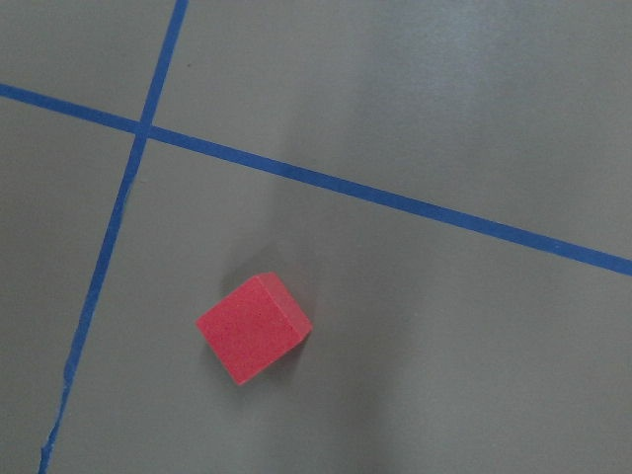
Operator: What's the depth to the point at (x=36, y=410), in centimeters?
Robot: The depth of the point at (x=36, y=410) is 35.2 cm.
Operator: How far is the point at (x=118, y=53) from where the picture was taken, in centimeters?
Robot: The distance between the lens and the point at (x=118, y=53) is 35.4 cm.
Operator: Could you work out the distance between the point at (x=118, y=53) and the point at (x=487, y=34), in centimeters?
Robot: The straight-line distance between the point at (x=118, y=53) and the point at (x=487, y=34) is 27.7 cm.
